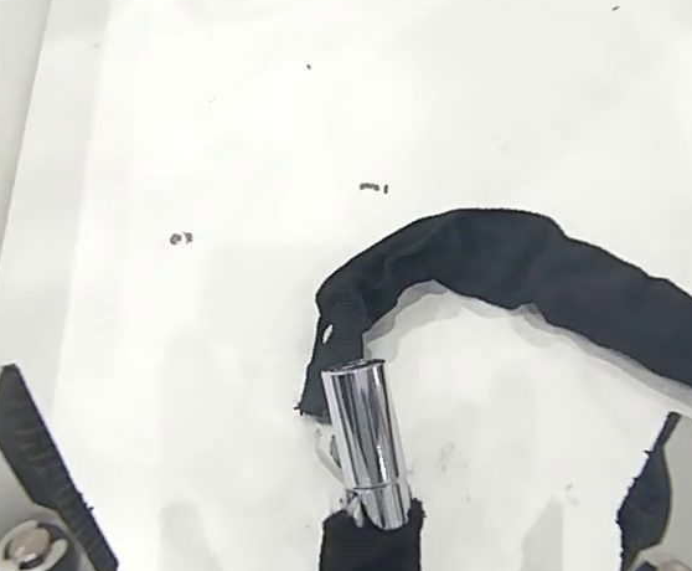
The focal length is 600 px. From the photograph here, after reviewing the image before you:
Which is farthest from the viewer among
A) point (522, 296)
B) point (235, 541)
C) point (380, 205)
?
point (380, 205)

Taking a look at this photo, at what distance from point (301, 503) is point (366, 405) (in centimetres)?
5.0

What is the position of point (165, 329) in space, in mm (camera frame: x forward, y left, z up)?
(224, 68, -16)

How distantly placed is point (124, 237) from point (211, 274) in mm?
43

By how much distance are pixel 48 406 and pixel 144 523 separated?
0.060m

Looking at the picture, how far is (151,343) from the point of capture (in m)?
0.222

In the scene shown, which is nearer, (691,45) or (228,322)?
(228,322)

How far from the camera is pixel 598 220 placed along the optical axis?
231 millimetres

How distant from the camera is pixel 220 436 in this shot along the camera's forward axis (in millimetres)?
200

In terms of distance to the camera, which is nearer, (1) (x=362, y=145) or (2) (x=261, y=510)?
(2) (x=261, y=510)

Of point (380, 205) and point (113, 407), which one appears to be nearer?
point (113, 407)

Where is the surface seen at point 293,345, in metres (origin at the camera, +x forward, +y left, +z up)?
(0.216, 0.019, -0.022)

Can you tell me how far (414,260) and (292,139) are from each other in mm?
92

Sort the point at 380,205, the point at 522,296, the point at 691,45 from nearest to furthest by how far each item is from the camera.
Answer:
the point at 522,296
the point at 380,205
the point at 691,45

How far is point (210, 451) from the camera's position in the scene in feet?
0.647

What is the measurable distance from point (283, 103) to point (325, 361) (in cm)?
14.0

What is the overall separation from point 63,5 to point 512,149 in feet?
0.812

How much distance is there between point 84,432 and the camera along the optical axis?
20.5 centimetres

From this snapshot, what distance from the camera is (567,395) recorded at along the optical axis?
0.195 meters

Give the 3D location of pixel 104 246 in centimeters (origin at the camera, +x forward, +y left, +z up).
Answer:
(24.8, 9.8, 1.6)

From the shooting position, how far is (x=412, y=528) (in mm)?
158

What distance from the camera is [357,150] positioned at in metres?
0.261

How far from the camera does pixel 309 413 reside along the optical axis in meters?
0.197
